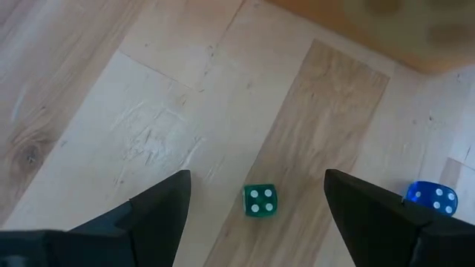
- Need depth of the tiny blue die at column 432, row 198 from the camera. Measure in centimetres. Roughly is fine. Format: JSON
- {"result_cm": 11}
- please estimate depth for the tiny green die at column 259, row 200
Measure in centimetres. Roughly is fine. Format: JSON
- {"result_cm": 10}
- 3 cm: is the tiny green die at column 259, row 200 wider than that? Format: JSON
- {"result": false}
